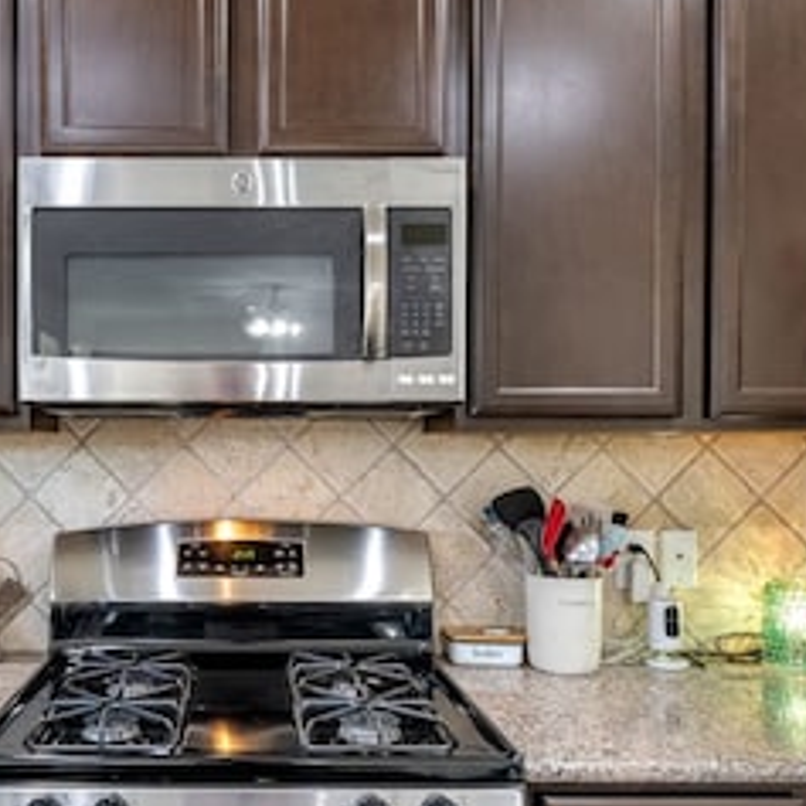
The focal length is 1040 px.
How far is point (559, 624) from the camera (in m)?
2.078
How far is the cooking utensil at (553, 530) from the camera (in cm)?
210.9
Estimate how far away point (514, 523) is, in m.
2.166
